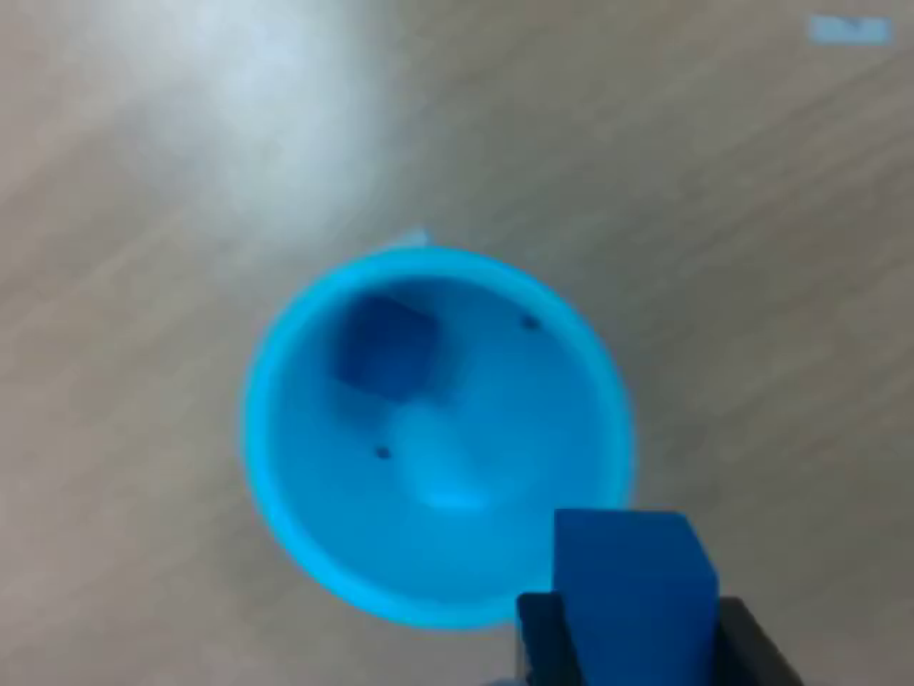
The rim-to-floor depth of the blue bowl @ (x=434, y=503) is 7.0 cm.
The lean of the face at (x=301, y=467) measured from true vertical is 4 degrees.
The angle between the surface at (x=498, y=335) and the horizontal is 5 degrees.
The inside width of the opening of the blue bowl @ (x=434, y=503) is 9.1 cm.
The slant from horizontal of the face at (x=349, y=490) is 84 degrees.
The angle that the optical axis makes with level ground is 80 degrees.
